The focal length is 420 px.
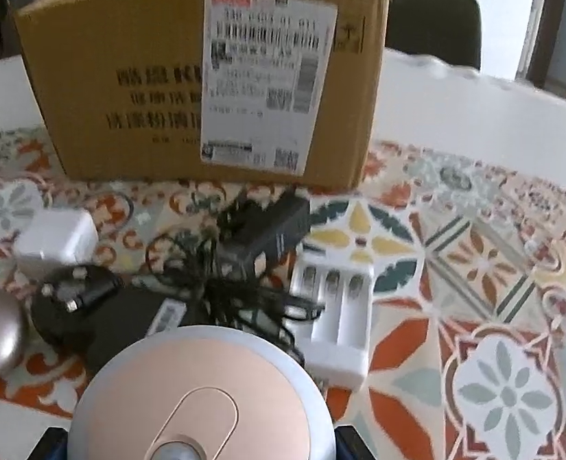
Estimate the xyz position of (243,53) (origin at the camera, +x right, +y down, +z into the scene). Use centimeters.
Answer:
(-1.9, -10.9, 24.3)

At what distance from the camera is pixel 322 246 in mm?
278

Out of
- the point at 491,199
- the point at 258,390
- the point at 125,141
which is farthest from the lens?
the point at 491,199

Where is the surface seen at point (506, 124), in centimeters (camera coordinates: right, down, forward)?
(28.2, -14.4, 46.8)

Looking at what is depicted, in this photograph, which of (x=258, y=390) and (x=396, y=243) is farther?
(x=396, y=243)

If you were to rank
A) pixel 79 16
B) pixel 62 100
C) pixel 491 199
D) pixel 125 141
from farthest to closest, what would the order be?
pixel 491 199 > pixel 125 141 > pixel 62 100 > pixel 79 16

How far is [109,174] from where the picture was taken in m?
0.31

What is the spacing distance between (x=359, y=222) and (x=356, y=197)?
2.9 centimetres

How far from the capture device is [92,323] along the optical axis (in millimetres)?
192

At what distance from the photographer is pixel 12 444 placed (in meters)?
0.16

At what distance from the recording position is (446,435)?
0.617ft

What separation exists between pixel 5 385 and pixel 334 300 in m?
0.20

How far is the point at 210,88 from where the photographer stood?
26.0 centimetres

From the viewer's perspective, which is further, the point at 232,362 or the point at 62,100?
the point at 62,100

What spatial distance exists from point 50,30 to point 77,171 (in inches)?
4.87

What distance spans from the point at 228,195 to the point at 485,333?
0.20m

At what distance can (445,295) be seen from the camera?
25.6 centimetres

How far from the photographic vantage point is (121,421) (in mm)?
85

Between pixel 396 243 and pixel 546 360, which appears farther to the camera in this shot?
pixel 396 243

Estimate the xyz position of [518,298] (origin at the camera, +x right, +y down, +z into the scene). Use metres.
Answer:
(0.166, 0.037, 0.261)

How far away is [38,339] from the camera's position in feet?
0.69

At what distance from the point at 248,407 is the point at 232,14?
21.6cm

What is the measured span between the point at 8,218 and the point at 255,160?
0.20m
